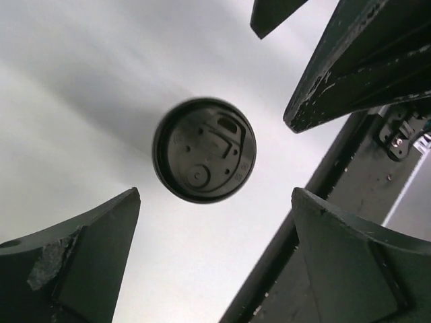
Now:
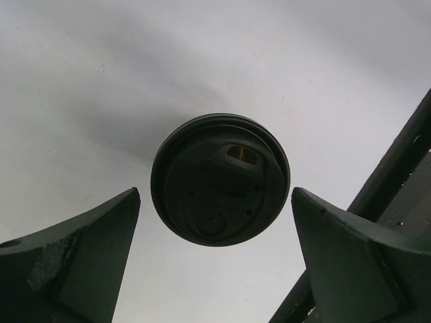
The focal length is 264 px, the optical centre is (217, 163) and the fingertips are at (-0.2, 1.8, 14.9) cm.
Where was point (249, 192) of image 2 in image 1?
[229, 155]
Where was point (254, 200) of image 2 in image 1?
[232, 162]
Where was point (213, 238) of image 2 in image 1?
[198, 190]
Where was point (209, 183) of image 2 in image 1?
[202, 143]
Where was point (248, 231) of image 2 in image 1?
[225, 186]
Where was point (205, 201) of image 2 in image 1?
[196, 157]
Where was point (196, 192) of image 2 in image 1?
[192, 148]
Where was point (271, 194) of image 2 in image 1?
[244, 158]
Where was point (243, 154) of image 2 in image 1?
[228, 124]
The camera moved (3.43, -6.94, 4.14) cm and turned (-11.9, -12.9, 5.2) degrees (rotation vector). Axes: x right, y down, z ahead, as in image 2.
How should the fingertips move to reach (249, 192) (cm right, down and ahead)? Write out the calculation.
In image 1: (229, 155)
Lens distortion: small
Without the rotation = (229, 155) rotated by (11.9, 12.9, -5.2) degrees = (288, 93)
Shift in y = 93 − 192 = -99 px
Pixels from centre = 93 − 163 = -70 px
Depth = (focal length × move down − pixels from centre × move ahead) / shift = (264 × (-6.94) − (-70) × 4.14) / (-99) = (-1832.16 − (-289.8)) / (-99) = -1542.36 / (-99) = 15.6 cm
Right of the camera = (x − centre x) × depth / focal length = (249 − 217) × 15.6 / 264 = 1.9 cm
Down from the camera = (y − centre y) × depth / focal length = (192 − 163) × 15.6 / 264 = 1.7 cm
From the fingertips = (right, down, depth) − fingertips = (1.9, 1.7, 15.6) − (-0.2, 1.8, 14.9) = (2.1, -0.1, 0.7) cm
Between the fingers? maybe
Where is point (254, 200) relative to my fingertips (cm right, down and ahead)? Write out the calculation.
In image 1: (232, 162)
Lens distortion: small
Without the rotation = (232, 162) rotated by (11.9, 12.9, -5.2) degrees = (292, 101)
Shift in y = 101 − 200 = -99 px
Pixels from centre = 101 − 163 = -62 px
Depth = (focal length × move down − pixels from centre × move ahead) / shift = (264 × (-6.94) − (-62) × 4.14) / (-99) = (-1832.16 − (-256.68)) / (-99) = -1575.48 / (-99) = 15.9 cm
Right of the camera = (x − centre x) × depth / focal length = (254 − 217) × 15.9 / 264 = 2.2 cm
Down from the camera = (y − centre y) × depth / focal length = (200 − 163) × 15.9 / 264 = 2.2 cm
From the fingertips = (right, down, depth) − fingertips = (2.2, 2.2, 15.9) − (-0.2, 1.8, 14.9) = (2.4, 0.4, 1.0) cm
Between the fingers? maybe
